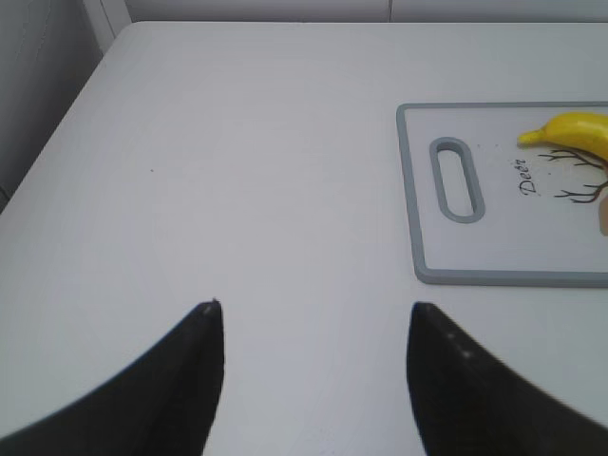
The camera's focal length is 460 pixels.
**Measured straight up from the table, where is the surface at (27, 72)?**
2.8 centimeters

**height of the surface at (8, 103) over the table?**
2.3 centimeters

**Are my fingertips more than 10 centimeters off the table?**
Yes

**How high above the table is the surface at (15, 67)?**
4.3 centimeters

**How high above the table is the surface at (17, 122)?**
0.0 centimeters

